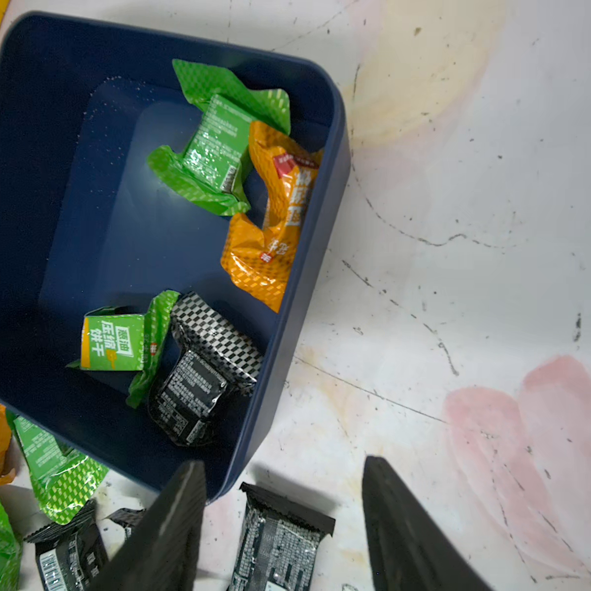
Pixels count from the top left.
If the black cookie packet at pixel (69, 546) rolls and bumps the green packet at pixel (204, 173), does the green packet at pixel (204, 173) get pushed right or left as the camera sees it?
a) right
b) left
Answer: a
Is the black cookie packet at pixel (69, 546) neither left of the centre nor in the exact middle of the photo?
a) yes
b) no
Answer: b
